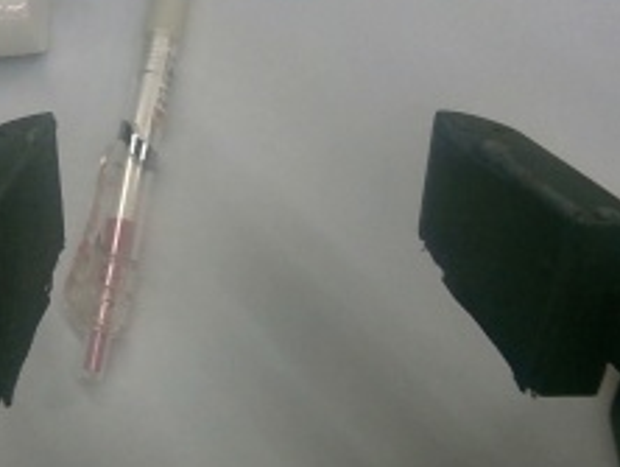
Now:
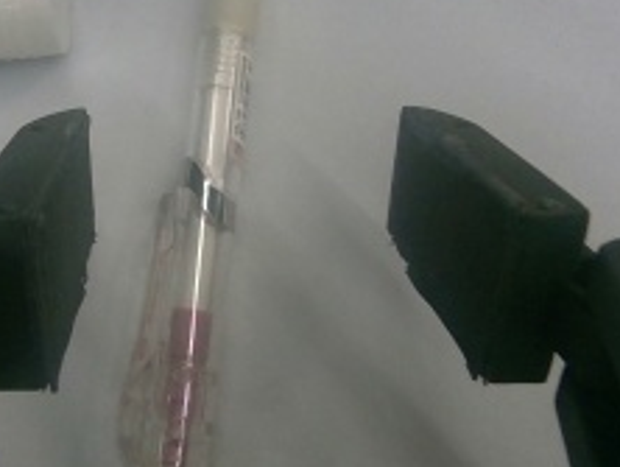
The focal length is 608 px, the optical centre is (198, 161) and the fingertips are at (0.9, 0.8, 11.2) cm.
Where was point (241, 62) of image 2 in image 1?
[166, 55]
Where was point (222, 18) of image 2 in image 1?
[156, 24]
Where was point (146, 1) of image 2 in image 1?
[105, 14]
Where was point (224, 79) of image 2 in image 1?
[154, 67]
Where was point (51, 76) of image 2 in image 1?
[34, 69]
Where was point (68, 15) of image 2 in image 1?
[47, 25]
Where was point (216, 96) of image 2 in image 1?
[147, 78]
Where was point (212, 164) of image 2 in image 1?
[140, 123]
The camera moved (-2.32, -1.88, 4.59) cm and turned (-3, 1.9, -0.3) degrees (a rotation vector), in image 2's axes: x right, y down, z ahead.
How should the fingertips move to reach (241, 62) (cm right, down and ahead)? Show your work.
Same point in image 1: (166, 55)
Lens distortion: small
Without the rotation = (166, 55) rotated by (3, -1.9, 0.3) degrees = (146, 21)
Parallax in x = 146 - 241 = -95 px
Pixels from centre = 146 - 198 = -52 px
Depth = (focal length * move right - pixels from centre * move ahead) / parallax = (608 * (-2.32) - (-52) * 4.59) / (-95) = (-1410.56 - (-238.68)) / (-95) = -1171.88 / (-95) = 12.3 cm
Right of the camera = (x - centre x) * depth / focal length = (241 - 198) * 12.3 / 608 = 0.9 cm
Down from the camera = (y - centre y) * depth / focal length = (62 - 161) * 12.3 / 608 = -2.0 cm
Offset = (right, down, depth) - fingertips = (0.9, -2.0, 12.3) - (0.9, 0.8, 11.2) = (0.0, -2.8, 1.1) cm
If I closed now, would that point be between the fingertips? no
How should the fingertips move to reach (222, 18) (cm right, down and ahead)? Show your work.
Same point in image 1: (156, 24)
Lens distortion: small
Without the rotation = (156, 24) rotated by (3, -1.9, 0.3) degrees = (136, -11)
Parallax in x = 136 - 222 = -86 px
Pixels from centre = 136 - 198 = -62 px
Depth = (focal length * move right - pixels from centre * move ahead) / parallax = (608 * (-2.32) - (-62) * 4.59) / (-86) = (-1410.56 - (-284.58)) / (-86) = -1125.98 / (-86) = 13.1 cm
Right of the camera = (x - centre x) * depth / focal length = (222 - 198) * 13.1 / 608 = 0.5 cm
Down from the camera = (y - centre y) * depth / focal length = (18 - 161) * 13.1 / 608 = -3.1 cm
Offset = (right, down, depth) - fingertips = (0.5, -3.1, 13.1) - (0.9, 0.8, 11.2) = (-0.4, -3.9, 1.9) cm
If I closed now, would that point be between the fingertips? no
